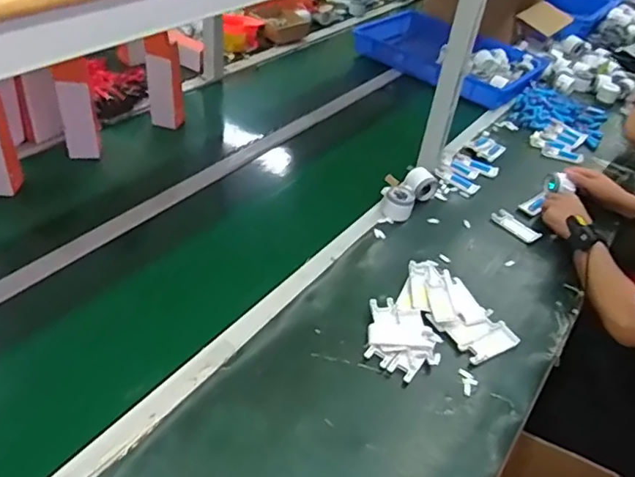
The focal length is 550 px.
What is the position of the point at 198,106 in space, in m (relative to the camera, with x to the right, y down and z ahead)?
(-0.300, -0.332, 1.394)

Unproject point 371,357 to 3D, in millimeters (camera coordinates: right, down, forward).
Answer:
(85, 188, 863)

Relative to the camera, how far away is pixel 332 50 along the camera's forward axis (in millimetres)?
1840

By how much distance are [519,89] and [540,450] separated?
1.009 metres

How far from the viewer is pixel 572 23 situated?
79.54 inches

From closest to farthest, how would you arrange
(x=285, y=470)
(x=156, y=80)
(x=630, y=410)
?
1. (x=285, y=470)
2. (x=630, y=410)
3. (x=156, y=80)

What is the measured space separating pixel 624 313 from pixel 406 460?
1.470 ft

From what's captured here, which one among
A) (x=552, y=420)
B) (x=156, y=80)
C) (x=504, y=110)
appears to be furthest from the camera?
(x=504, y=110)

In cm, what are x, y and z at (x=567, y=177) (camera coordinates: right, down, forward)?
(55.8, -13.6, 122.9)

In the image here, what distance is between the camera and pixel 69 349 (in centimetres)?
79.4

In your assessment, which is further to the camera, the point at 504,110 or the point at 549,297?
the point at 504,110

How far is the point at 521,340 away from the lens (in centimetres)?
91.8

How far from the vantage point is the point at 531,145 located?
1.451 metres

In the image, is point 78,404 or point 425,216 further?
point 425,216

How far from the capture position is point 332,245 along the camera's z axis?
3.467ft

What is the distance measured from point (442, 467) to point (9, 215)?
2.979 feet

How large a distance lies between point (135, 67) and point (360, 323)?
1076mm

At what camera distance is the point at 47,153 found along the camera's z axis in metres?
1.186

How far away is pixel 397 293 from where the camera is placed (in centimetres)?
96.8

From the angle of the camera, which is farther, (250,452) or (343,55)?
(343,55)

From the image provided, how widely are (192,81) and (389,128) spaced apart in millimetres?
558

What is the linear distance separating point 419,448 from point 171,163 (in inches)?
32.63

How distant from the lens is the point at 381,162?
4.212 feet
